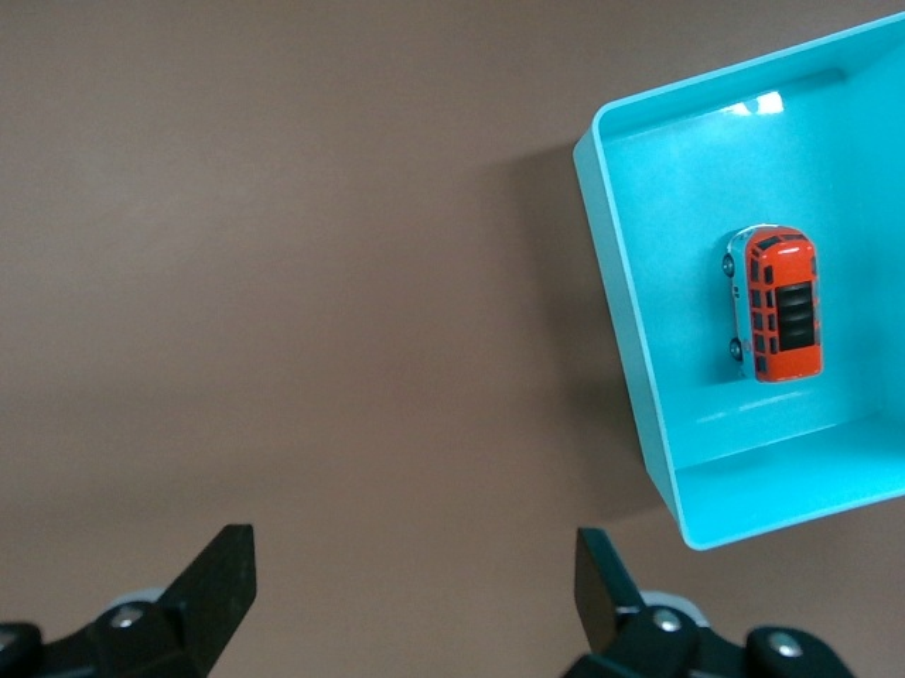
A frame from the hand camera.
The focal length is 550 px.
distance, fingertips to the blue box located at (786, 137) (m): 0.45
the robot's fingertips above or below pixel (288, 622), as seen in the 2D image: above
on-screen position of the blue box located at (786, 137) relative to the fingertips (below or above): above
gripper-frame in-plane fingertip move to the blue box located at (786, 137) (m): 0.28 to the right; 0.19 up
